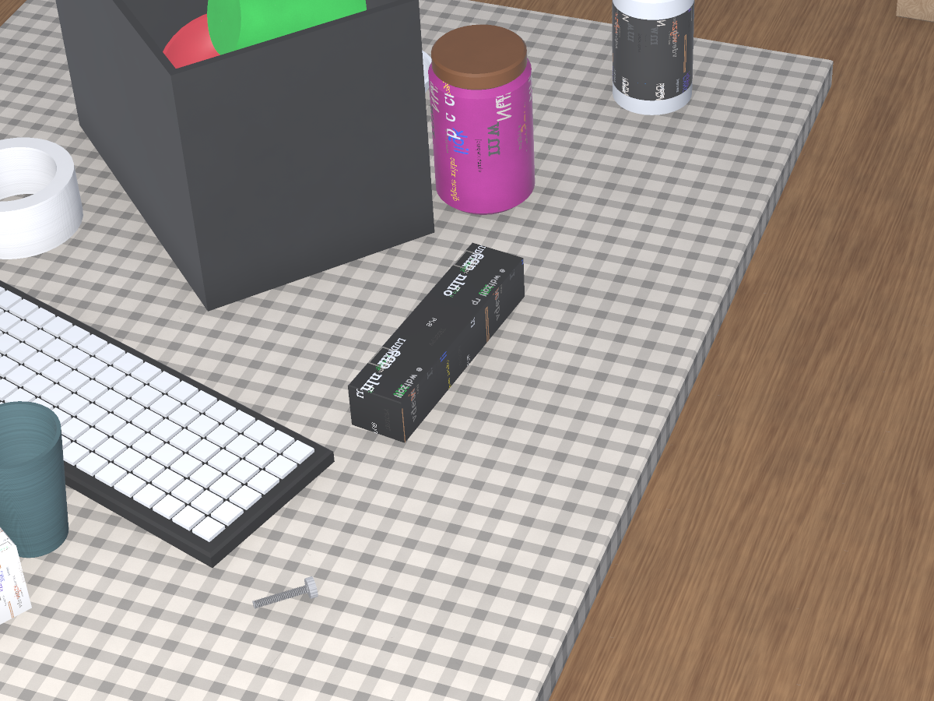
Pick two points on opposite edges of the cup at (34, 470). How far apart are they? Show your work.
True size: about 10.8 cm
Edge pixels: (34, 403), (34, 557)
Apparent size = 557 - 403 = 154 px
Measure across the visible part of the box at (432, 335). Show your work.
True size: about 5.8 cm
Edge pixels: (408, 316), (467, 365)
Apparent size = sqrt((467 - 408)^2 + (365 - 316)^2) = 77 px
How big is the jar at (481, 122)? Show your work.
True size: about 15.3 cm
Edge pixels: (477, 25), (486, 214)
Apparent size = sqrt((486 - 477)^2 + (214 - 25)^2) = 189 px
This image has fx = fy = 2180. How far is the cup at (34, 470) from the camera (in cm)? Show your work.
Depth = focal length * true size / apparent size = 2180 * 10.8 / 154 = 152.9 cm
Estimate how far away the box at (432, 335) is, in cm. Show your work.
Depth = focal length * true size / apparent size = 2180 * 5.8 / 77 = 164.2 cm
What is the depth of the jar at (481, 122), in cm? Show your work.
Depth = focal length * true size / apparent size = 2180 * 15.3 / 189 = 176.5 cm
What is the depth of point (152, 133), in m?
1.68
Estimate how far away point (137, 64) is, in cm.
165.4
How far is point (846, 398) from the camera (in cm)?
280.7
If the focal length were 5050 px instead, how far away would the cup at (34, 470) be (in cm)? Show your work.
Depth = focal length * true size / apparent size = 5050 * 10.8 / 154 = 354.2 cm
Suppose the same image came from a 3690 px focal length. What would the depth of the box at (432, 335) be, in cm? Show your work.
Depth = focal length * true size / apparent size = 3690 * 5.8 / 77 = 277.9 cm
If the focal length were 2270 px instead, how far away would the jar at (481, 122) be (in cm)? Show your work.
Depth = focal length * true size / apparent size = 2270 * 15.3 / 189 = 183.8 cm
